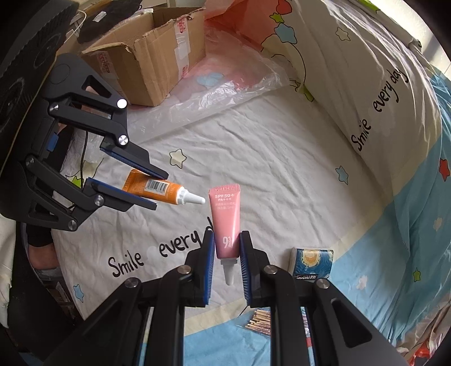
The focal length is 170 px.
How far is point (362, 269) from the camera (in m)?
0.207
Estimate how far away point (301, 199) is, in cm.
24.3
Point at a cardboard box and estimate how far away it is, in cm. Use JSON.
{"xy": [143, 56], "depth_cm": 18.0}
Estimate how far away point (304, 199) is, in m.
0.243
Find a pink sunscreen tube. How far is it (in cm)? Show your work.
Location: (224, 197)
Endpoints: (224, 185), (224, 275)
Size in pixels = 275 − 185 = 90 px
Real size ≈ 6.7 cm
Depth = focal length × real size / size in pixels = 170 × 6.7 / 90 = 12.7 cm
